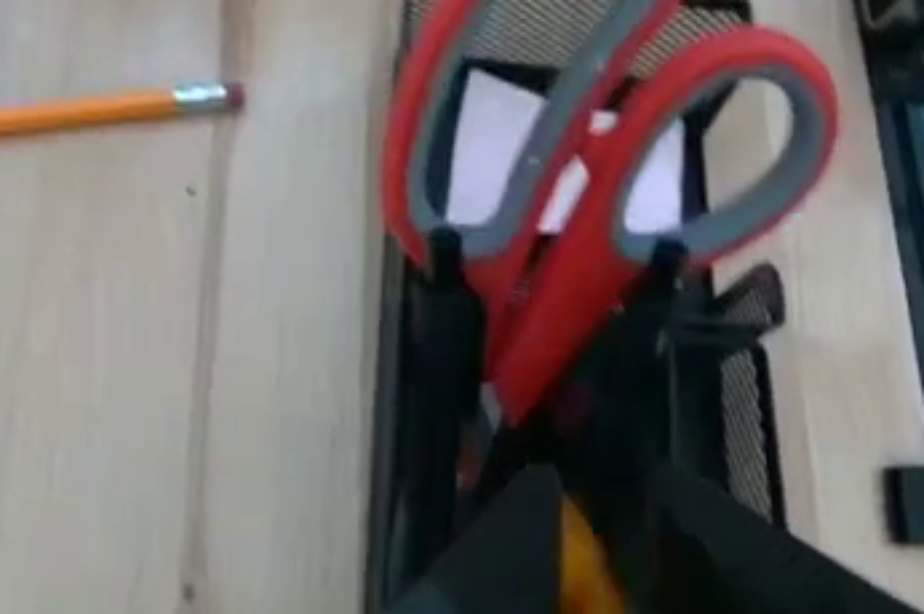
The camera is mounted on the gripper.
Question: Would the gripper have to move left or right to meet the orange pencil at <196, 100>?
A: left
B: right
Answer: A: left

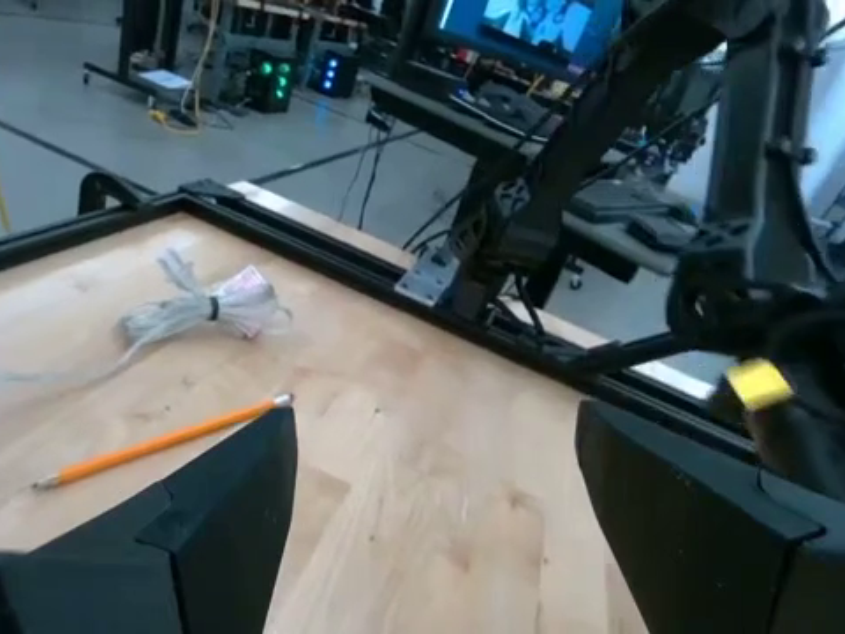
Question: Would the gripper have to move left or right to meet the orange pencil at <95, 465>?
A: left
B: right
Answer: A: left

